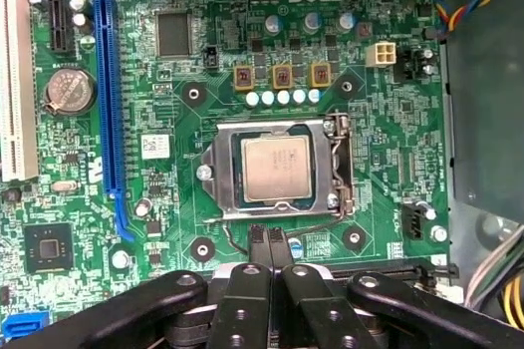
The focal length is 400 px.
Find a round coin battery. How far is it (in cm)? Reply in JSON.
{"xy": [68, 88], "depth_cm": 18.1}
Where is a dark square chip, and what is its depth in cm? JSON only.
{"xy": [50, 247], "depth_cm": 18.5}
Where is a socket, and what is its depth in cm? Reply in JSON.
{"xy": [276, 168], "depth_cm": 18.7}
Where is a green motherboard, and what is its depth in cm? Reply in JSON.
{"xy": [182, 123], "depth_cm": 19.0}
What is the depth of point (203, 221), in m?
0.191
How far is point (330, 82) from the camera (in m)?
0.187
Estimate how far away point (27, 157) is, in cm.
17.7
